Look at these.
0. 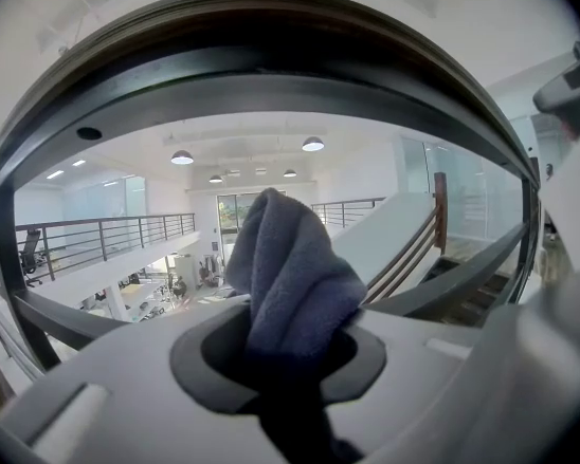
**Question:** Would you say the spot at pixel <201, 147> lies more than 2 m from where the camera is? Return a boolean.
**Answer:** true

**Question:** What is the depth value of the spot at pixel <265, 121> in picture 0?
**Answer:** Approximately 3.77 m.

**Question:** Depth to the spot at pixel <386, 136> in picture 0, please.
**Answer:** Looks like 2.63 m.

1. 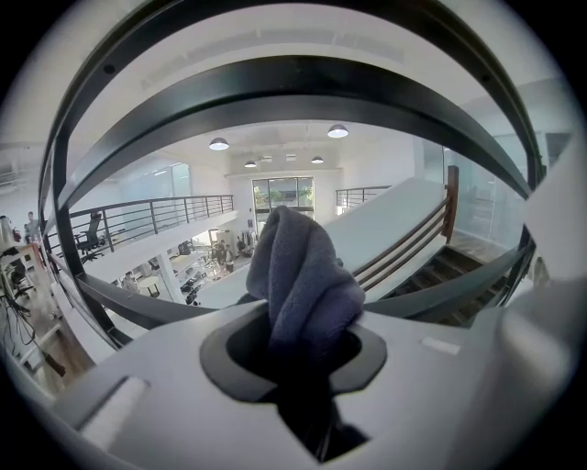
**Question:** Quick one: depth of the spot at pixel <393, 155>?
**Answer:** About 2.57 m.

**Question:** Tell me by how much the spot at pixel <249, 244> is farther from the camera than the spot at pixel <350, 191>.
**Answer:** Estimated 2.01 m.

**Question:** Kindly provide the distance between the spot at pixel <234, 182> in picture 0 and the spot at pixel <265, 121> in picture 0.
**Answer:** I'd say 3.07 m.

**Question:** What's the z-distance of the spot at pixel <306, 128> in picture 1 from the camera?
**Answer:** Looks like 4.20 m.

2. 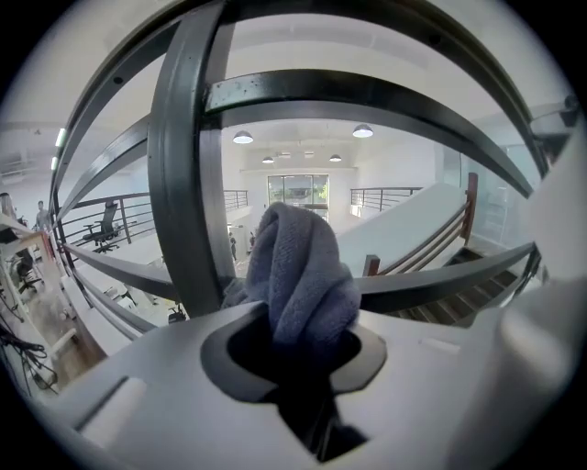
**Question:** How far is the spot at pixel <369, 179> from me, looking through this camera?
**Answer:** I'd say 4.80 m.

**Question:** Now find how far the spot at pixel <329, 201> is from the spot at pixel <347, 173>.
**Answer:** Approximately 1.69 m.

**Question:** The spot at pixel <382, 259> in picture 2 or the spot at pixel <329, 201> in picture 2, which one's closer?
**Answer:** The spot at pixel <382, 259> in picture 2.

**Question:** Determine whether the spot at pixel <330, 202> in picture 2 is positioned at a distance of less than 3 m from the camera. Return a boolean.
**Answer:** false

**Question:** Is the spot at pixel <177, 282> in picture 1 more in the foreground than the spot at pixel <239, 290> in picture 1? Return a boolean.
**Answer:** false

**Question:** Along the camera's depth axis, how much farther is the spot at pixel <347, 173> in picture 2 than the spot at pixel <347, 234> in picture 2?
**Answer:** 4.81 m, approximately.

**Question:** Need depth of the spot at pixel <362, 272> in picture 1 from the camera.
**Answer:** 1.61 m from the camera.

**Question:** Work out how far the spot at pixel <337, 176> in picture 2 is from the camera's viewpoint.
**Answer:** 6.44 m.

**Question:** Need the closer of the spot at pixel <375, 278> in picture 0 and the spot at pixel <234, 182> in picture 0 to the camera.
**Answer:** The spot at pixel <375, 278> in picture 0, I think.

